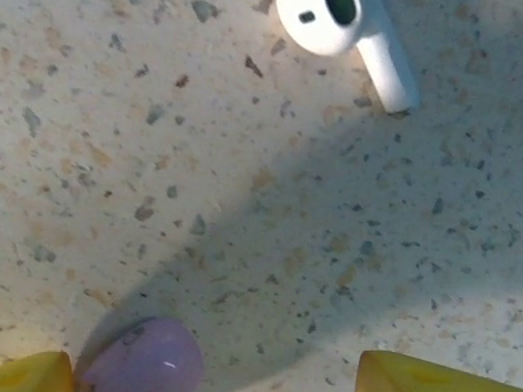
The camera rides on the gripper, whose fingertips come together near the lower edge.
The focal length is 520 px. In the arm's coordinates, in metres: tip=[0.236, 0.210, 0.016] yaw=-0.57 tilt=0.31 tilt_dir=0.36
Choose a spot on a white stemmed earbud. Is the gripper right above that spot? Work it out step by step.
White stemmed earbud: pixel (331, 12)
Going straight down, the gripper lands at: (211, 369)
Gap right in the image: about 0.016 m
Gap up in the image: about 0.061 m
Image right, in the arm's axes = (cos(yaw), sin(yaw)) = (cos(-0.57), sin(-0.57)) = (0.842, -0.540)
Image up, in the arm's axes = (-sin(yaw), cos(yaw)) = (0.540, 0.842)
Move = gap right * image right + gap up * image up = 0.016 * (0.842, -0.540) + 0.061 * (0.540, 0.842) = (0.046, 0.043) m
Target = tip + move = (0.236, 0.210) + (0.046, 0.043) = (0.282, 0.253) m
Distance to move = sqrt(0.046^2 + 0.043^2) = 0.063 m
Lined up (within 0.02 m)? 0.063 >= 0.02, so no
